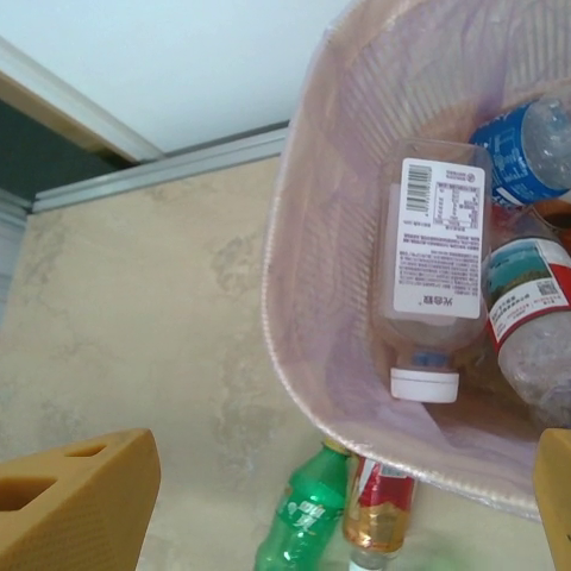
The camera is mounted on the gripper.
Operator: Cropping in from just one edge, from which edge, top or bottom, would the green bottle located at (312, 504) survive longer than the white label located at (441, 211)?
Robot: top
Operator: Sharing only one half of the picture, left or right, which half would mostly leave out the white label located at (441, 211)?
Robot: left
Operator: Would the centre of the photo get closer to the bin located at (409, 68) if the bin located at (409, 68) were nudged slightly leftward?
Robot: yes
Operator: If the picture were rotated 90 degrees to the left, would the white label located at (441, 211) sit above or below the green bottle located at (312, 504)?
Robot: above
